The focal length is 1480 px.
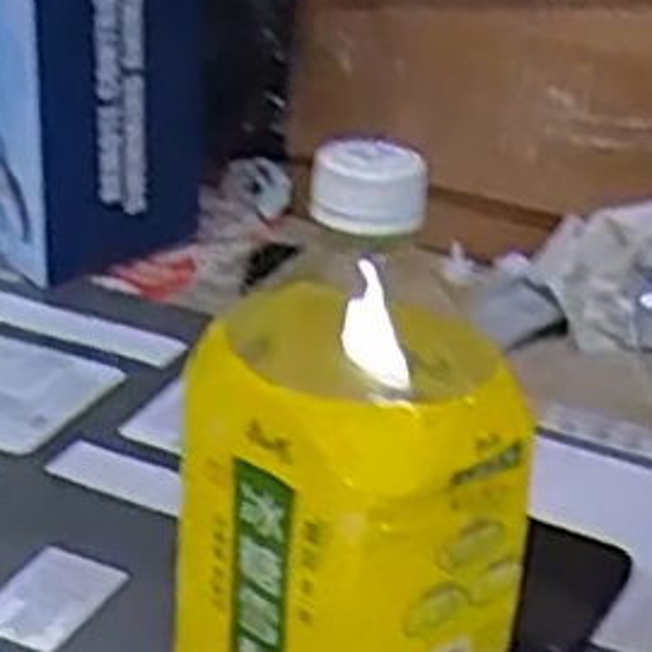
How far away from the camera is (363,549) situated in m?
0.411

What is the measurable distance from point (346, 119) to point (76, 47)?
181 mm

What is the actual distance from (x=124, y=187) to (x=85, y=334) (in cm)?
9.8

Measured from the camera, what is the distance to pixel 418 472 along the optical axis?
41.0 centimetres

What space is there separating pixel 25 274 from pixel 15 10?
14.7 cm

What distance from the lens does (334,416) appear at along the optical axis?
404 mm

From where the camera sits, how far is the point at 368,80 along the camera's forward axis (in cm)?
83.0

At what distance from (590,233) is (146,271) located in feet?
0.792

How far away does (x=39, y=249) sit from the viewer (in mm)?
791

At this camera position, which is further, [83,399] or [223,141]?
[223,141]

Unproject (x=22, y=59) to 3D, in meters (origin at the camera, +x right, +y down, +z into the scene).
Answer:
(-0.154, -0.135, 0.744)

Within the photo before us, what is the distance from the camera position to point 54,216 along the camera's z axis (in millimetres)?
780

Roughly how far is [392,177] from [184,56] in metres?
0.420

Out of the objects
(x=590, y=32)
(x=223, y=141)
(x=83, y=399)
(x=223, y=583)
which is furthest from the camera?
(x=223, y=141)

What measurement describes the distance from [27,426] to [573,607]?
25.5 cm

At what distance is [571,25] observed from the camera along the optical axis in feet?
2.548

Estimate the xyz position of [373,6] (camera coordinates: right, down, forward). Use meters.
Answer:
(0.026, -0.178, 0.832)

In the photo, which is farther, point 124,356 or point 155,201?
point 155,201

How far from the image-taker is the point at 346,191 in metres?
0.409

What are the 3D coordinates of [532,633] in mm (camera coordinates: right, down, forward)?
(74, 111, 540)

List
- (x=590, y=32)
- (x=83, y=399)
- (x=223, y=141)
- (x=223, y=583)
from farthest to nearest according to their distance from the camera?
(x=223, y=141) > (x=590, y=32) > (x=83, y=399) > (x=223, y=583)

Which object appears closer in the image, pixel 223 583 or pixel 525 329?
pixel 223 583

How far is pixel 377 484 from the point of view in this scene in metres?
0.407
